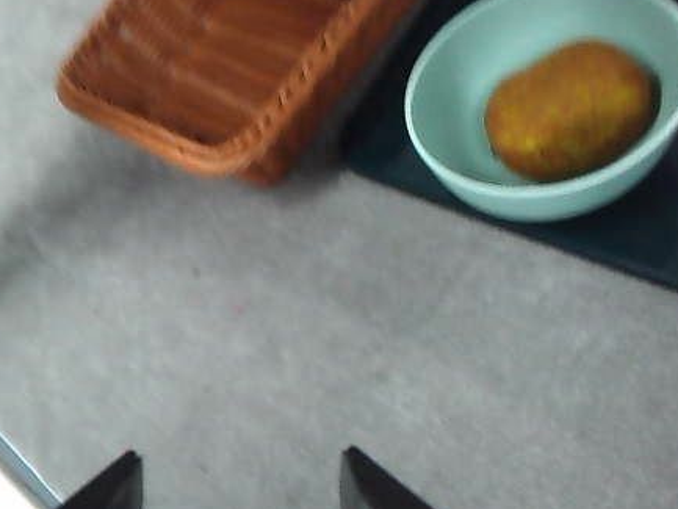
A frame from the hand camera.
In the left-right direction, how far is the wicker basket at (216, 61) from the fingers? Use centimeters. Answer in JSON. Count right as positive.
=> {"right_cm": -1.5}
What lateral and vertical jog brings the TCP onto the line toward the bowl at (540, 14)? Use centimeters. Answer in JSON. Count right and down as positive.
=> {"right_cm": 14.8, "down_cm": -7.8}
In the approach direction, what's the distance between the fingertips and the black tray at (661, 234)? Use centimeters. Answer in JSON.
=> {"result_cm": 20.2}
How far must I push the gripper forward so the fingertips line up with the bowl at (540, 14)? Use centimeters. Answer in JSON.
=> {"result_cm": 27.0}
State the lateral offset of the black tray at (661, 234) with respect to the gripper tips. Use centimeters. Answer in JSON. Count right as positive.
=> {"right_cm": 18.9}
